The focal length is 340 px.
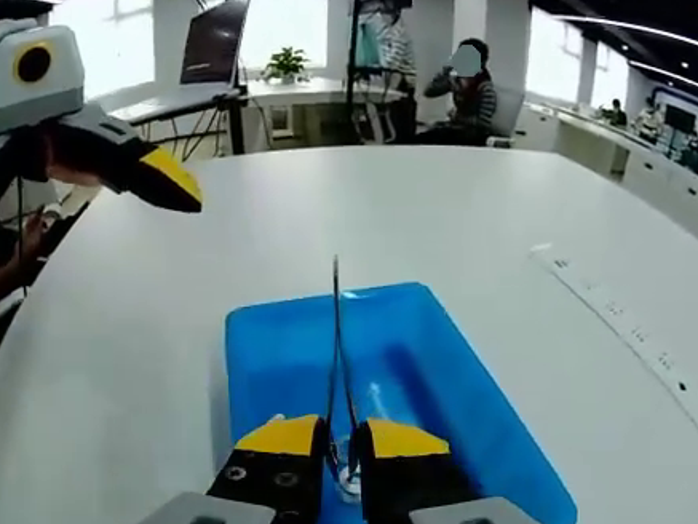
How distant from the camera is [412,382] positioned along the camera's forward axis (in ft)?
0.660

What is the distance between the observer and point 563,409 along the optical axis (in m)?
0.179

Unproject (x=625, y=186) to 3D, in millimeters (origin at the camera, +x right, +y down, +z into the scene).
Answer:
(1964, -548, 1758)

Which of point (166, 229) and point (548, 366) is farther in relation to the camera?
point (166, 229)

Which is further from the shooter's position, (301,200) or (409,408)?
(301,200)

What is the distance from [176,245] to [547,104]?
5.382 metres

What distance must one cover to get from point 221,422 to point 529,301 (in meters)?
0.269

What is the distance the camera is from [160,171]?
0.159 meters

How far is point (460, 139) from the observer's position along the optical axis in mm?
1885

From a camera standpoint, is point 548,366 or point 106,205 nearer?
point 548,366

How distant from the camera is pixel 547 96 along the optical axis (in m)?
4.095

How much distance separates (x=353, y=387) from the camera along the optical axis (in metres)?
0.198

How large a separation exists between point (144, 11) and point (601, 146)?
5261mm

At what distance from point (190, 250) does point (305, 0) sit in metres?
4.322

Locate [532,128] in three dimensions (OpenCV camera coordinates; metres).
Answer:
(1.680, -1.225, 2.589)

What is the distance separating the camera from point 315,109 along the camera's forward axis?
8.643 ft

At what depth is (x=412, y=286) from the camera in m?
0.205

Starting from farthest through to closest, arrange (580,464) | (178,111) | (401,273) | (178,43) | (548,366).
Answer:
(178,43)
(178,111)
(401,273)
(548,366)
(580,464)

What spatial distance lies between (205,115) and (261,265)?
13.353 ft

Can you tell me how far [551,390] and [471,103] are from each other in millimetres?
2070

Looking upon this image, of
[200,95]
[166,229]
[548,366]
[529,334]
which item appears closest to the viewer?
[548,366]

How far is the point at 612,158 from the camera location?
8.092 feet

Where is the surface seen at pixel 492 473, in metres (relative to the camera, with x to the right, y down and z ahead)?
(0.071, 0.104, 0.131)
